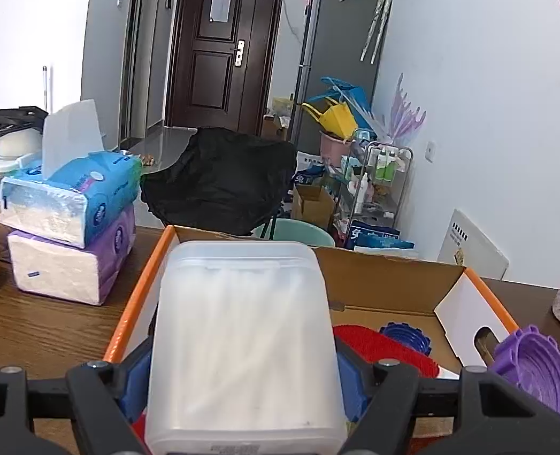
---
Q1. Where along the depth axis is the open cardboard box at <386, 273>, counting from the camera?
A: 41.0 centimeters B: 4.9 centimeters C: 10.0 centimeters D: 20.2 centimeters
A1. A

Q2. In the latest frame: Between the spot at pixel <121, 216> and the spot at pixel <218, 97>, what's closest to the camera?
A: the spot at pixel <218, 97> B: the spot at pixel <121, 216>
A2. B

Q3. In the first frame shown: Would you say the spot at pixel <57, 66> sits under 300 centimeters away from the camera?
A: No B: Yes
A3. B

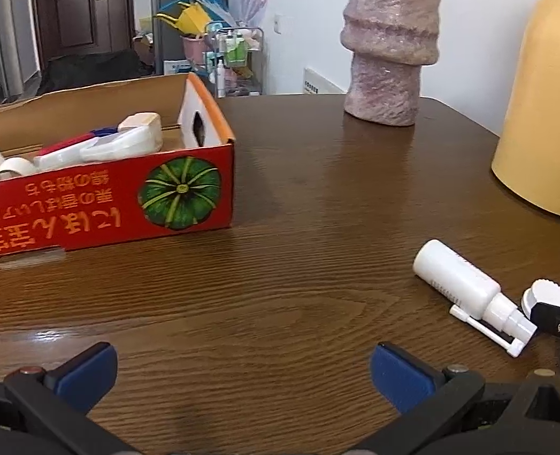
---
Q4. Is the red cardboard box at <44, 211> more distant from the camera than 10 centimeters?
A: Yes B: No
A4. A

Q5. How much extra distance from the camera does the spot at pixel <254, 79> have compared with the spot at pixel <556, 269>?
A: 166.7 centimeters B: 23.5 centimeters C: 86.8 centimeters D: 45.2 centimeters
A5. A

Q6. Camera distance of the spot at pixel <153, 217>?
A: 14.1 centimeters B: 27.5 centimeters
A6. B

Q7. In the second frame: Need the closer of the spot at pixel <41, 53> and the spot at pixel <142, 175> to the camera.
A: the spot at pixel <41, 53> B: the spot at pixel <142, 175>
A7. B

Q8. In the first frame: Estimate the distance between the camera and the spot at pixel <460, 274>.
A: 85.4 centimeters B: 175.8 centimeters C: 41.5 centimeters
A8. C

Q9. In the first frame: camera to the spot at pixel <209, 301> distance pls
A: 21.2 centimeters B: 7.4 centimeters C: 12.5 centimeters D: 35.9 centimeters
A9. C

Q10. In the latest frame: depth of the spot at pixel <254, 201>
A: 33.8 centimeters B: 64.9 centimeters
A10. A

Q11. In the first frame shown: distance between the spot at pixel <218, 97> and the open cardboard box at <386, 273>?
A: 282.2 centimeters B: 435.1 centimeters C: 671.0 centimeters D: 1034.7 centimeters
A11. B

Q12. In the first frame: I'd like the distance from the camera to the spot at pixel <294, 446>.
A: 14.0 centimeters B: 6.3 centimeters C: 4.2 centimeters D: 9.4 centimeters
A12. D

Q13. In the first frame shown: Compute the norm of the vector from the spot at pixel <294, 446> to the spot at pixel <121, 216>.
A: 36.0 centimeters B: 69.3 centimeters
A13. A

